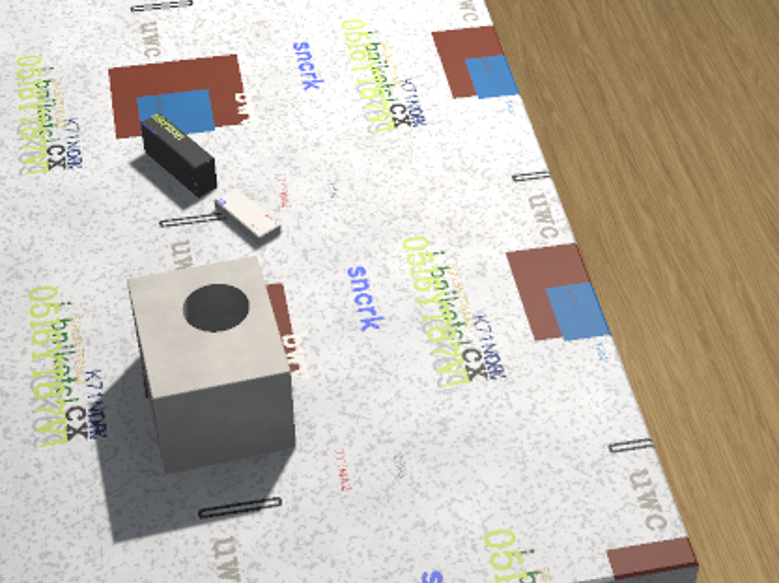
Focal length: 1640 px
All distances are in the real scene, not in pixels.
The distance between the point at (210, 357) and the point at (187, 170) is 23 cm.
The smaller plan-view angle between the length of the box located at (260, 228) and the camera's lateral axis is 49 deg.
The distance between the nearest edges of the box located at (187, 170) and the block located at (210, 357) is 14 cm.
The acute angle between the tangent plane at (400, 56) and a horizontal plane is 0 deg.
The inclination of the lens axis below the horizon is 46 deg.
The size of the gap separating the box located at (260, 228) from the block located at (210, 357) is 8 cm.
